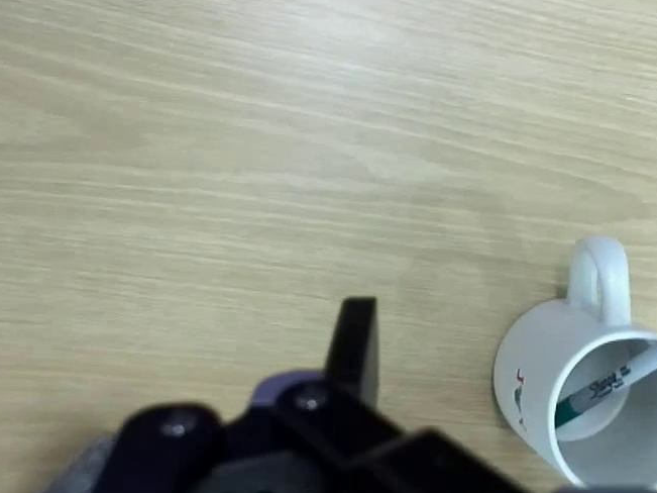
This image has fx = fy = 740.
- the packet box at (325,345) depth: No packet box in view
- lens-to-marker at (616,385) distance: 36.7 centimetres
